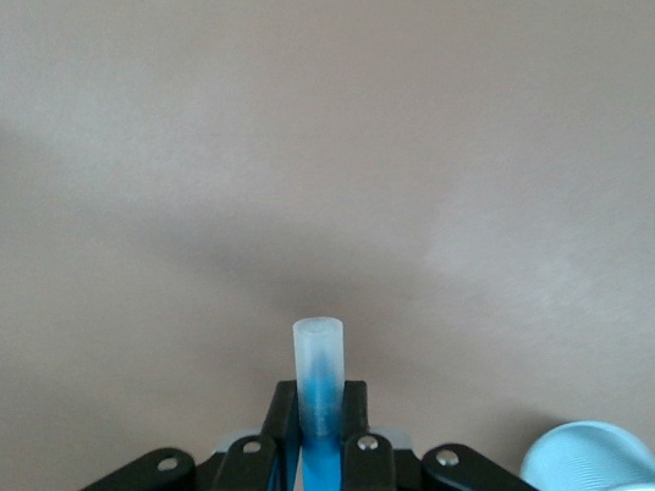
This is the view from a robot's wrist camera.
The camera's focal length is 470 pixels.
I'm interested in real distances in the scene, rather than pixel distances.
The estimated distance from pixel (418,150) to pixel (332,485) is twenty-four centimetres.
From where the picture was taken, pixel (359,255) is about thirty-three centimetres away.
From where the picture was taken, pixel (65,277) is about thirty-nine centimetres away.
